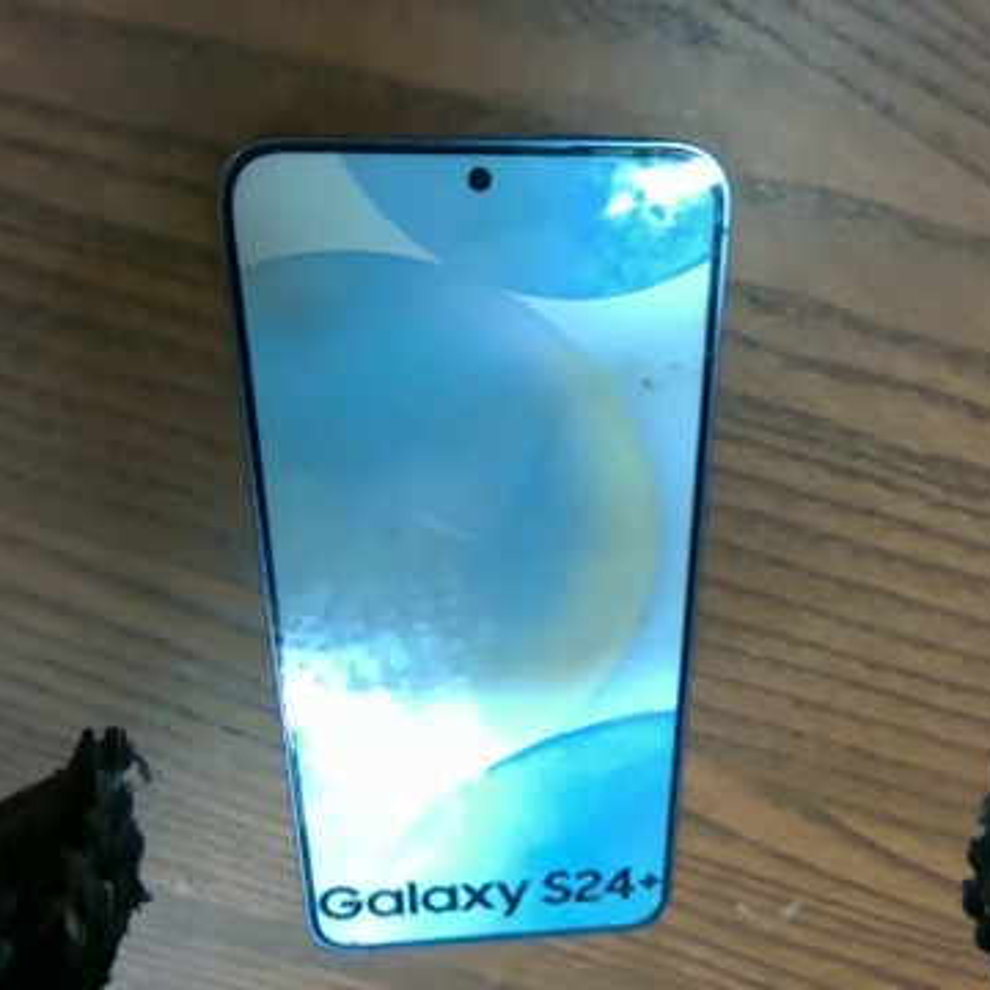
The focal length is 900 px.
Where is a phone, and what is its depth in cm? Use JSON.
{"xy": [477, 279], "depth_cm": 13.6}
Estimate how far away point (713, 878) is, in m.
0.201
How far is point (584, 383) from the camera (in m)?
0.144
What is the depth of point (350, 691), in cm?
16.2
